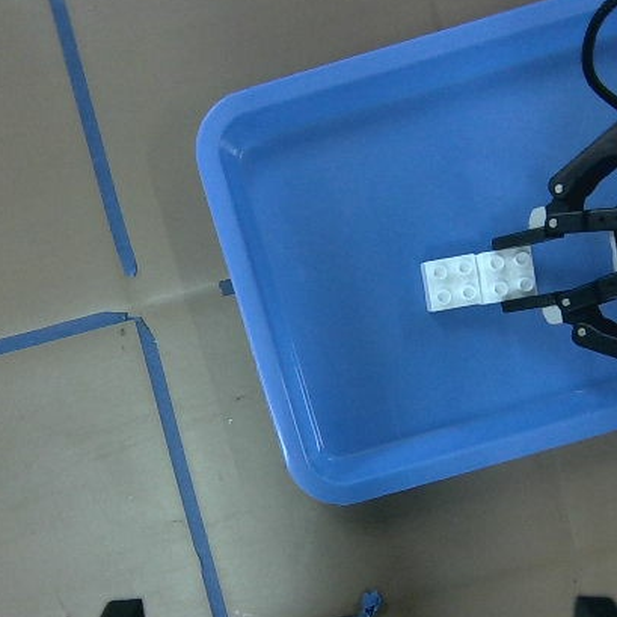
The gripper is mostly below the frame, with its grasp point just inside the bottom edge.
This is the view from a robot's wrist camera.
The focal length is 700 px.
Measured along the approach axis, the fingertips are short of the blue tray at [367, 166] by 31.8 centimeters.
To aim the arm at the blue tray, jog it 2.4 centimeters to the right and 14.6 centimeters up.
